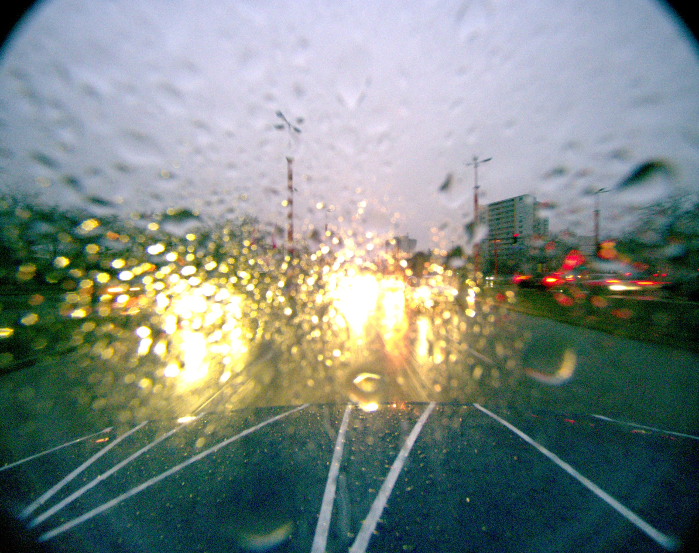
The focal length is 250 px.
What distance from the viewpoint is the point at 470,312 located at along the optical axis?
10355 mm

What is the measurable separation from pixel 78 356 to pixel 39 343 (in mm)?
1667

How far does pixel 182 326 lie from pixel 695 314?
59.8 feet

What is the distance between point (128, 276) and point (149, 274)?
157 inches

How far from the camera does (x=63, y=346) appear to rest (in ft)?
19.9

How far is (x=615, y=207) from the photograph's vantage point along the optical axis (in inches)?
1133

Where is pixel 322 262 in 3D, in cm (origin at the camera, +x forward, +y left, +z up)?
(7192, 833, 488)

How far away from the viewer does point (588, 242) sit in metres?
30.8

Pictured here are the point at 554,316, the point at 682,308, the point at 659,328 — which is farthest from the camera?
the point at 682,308

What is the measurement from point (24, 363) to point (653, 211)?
72528 millimetres

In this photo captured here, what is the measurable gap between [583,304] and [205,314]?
644 inches

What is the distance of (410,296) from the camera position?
11963mm

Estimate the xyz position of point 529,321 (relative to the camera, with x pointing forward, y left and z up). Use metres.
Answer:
(8.07, -5.86, -1.40)

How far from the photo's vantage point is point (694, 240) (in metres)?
40.4

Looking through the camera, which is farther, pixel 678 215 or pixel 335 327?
pixel 678 215

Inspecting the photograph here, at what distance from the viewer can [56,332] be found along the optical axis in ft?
23.3

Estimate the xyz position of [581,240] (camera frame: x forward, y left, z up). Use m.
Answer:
(30.75, -28.94, 4.89)

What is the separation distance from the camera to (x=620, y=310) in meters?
9.79

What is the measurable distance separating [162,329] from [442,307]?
1116cm

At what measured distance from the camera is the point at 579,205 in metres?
30.7

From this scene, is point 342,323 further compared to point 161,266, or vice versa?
point 161,266

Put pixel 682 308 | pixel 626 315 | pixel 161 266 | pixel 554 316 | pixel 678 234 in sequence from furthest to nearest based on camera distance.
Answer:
pixel 161 266, pixel 678 234, pixel 682 308, pixel 626 315, pixel 554 316

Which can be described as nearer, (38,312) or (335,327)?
(335,327)
